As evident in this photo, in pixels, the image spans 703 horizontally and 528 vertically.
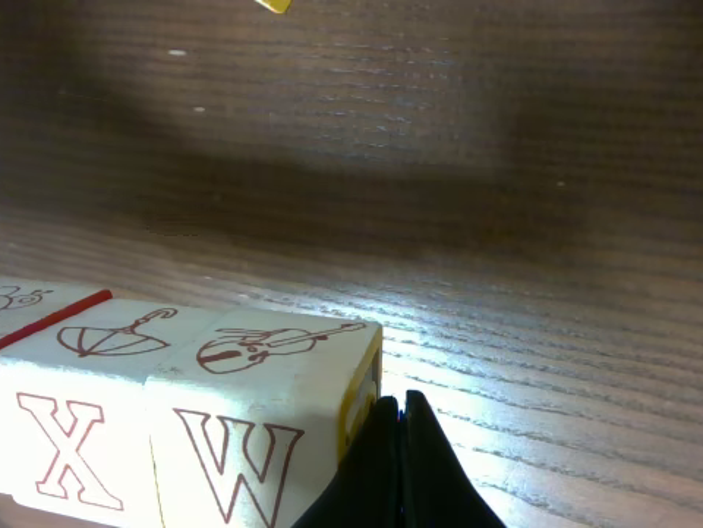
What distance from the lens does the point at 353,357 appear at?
89mm

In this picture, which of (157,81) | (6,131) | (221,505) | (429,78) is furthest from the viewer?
(6,131)

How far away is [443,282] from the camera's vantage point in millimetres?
134

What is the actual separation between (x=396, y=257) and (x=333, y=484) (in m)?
0.082

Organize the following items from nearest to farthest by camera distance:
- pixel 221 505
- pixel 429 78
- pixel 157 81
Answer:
pixel 221 505 → pixel 429 78 → pixel 157 81

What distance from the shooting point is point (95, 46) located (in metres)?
0.155

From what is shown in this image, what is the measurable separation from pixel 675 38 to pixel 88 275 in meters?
0.190

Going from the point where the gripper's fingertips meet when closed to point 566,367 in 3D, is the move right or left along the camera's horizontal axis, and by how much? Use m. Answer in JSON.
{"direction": "right", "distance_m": 0.053}

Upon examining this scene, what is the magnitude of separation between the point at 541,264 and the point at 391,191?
46 mm

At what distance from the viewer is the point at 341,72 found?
0.133 metres

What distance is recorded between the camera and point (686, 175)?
11.2 centimetres

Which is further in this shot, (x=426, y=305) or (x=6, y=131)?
(x=6, y=131)

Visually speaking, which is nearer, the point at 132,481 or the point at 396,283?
the point at 132,481

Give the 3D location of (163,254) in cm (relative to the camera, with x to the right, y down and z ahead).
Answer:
(-6.2, -0.3, 16.1)

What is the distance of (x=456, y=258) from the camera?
132mm

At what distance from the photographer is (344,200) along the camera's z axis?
139 millimetres

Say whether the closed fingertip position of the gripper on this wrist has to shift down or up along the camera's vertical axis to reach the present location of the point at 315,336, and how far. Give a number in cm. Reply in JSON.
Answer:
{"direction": "up", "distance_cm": 2.0}

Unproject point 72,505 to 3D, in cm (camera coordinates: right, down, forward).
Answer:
(-5.4, 4.7, 9.6)

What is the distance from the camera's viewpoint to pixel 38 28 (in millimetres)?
160

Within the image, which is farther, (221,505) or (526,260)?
(526,260)

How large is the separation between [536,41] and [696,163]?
0.163 ft

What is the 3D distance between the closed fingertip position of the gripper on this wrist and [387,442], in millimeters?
22

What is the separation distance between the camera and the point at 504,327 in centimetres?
13.1

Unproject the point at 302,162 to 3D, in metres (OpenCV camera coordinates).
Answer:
(-0.014, -0.030, 0.141)

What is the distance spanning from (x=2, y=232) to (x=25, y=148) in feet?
0.108

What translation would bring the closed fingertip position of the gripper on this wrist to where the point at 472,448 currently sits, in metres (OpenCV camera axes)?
(0.030, 0.021, 0.045)
